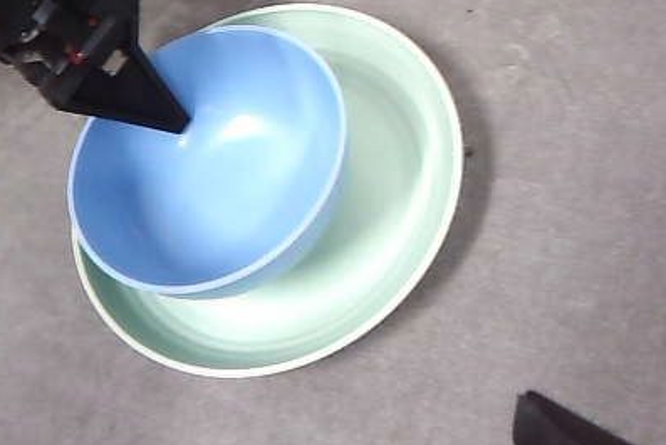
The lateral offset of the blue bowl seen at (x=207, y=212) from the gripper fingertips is 0.015m to the left.
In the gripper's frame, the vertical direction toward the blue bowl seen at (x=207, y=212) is down.
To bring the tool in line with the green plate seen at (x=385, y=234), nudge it right.
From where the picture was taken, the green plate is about 0.354m away.
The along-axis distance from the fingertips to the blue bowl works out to 0.261m.
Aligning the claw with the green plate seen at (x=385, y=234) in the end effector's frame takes 0.069m to the right and 0.055m down.
